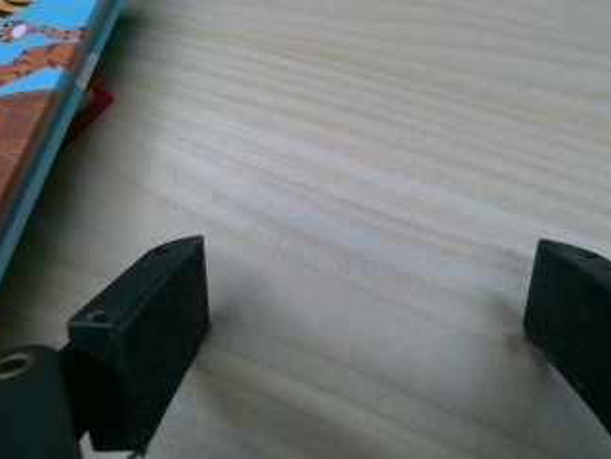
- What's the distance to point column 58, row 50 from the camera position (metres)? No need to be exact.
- 0.11 metres
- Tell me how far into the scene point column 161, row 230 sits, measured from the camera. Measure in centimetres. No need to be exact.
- 12 centimetres
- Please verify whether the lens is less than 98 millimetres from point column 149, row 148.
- nope
